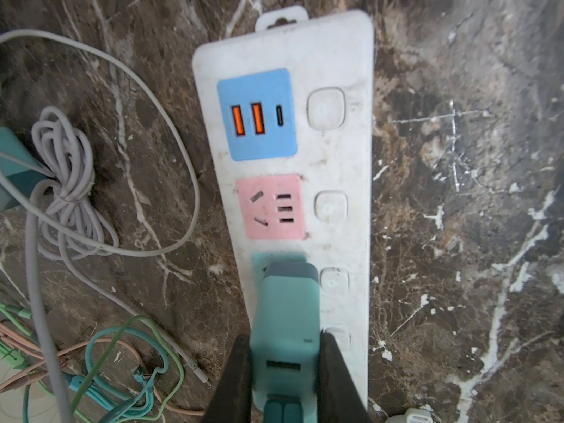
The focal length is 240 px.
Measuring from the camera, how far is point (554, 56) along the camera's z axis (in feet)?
0.33

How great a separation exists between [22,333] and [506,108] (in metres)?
0.52

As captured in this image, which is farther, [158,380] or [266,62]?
[158,380]

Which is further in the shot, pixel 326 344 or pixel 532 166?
pixel 532 166

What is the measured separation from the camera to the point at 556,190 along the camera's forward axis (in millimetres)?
117

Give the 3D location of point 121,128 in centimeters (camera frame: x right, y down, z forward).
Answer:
(-10.9, -5.3, 16.1)

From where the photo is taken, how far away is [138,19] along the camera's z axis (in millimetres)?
132

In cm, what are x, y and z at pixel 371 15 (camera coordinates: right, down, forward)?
(4.1, -8.5, 10.9)

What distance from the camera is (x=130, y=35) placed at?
0.14 m

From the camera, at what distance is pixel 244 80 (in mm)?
104

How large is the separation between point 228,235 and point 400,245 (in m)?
0.12

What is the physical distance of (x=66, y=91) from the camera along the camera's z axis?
160mm

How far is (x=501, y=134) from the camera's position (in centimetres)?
11.4

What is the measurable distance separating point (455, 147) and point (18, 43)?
273mm

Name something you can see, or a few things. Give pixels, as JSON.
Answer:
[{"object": "teal plug", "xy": [285, 311]}]

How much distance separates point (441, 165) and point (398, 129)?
0.03 m

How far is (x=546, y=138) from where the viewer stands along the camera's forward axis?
0.363ft

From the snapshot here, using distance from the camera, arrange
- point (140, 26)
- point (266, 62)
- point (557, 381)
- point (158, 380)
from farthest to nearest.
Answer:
point (158, 380) → point (557, 381) → point (140, 26) → point (266, 62)
